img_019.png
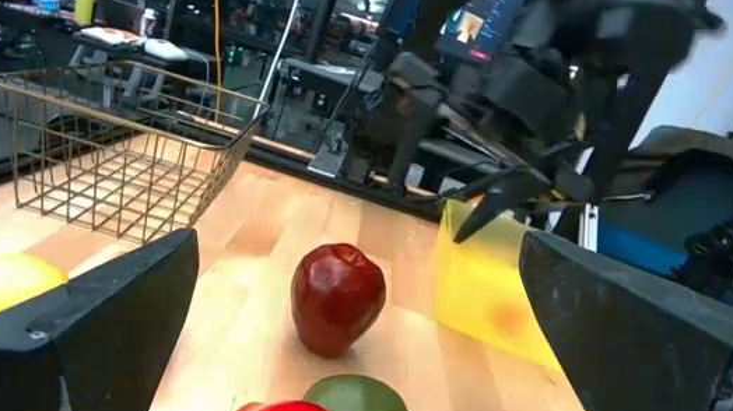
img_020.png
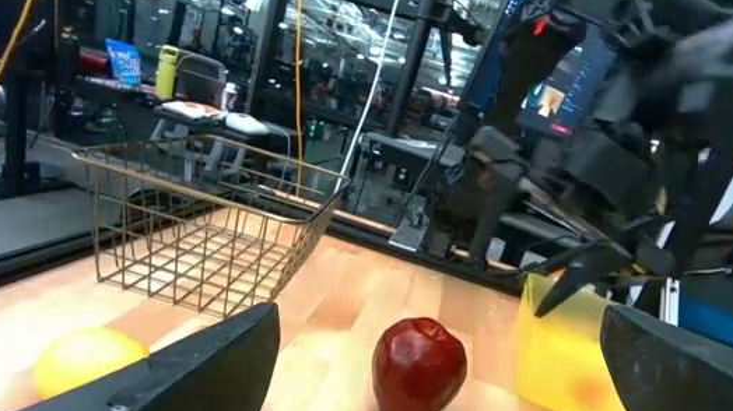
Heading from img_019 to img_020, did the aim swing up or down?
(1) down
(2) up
2
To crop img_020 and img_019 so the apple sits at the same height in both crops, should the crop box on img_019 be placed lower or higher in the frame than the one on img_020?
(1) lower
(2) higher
2
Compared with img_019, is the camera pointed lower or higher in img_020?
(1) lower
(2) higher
2
